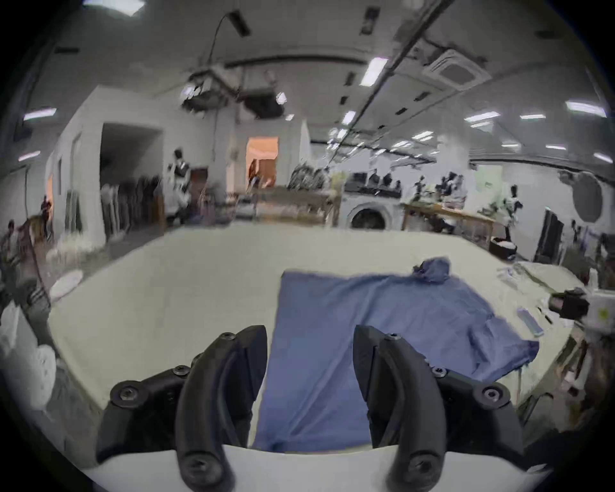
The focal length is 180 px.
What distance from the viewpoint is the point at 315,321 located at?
378 millimetres

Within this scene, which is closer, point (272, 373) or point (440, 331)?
point (272, 373)

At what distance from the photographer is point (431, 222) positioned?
385.6 cm

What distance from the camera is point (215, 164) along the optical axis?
526.7 centimetres

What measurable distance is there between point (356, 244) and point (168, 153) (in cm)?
530.0

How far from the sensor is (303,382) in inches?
9.60

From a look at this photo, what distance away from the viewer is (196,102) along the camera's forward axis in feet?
12.025

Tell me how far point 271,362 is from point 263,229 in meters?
0.818

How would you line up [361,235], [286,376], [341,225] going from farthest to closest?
[341,225]
[361,235]
[286,376]

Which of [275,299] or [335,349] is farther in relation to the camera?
[275,299]

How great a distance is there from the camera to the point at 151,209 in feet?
10.891

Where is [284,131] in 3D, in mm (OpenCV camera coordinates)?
(-801, -4031, 5565)

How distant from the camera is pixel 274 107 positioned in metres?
4.558

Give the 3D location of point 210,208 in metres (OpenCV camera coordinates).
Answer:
(-2.448, -0.958, 4.127)

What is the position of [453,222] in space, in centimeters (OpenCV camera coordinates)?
(363.7, -60.6, 359.7)

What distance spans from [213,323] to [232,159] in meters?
6.567

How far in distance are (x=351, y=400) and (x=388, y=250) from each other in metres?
0.736

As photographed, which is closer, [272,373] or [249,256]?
[272,373]

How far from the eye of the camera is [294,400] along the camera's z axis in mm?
213

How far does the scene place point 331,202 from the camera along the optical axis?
173.1cm

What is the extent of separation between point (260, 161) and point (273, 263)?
6382mm

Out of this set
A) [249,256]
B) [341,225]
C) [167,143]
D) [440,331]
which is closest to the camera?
[440,331]

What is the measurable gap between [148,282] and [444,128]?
8220mm
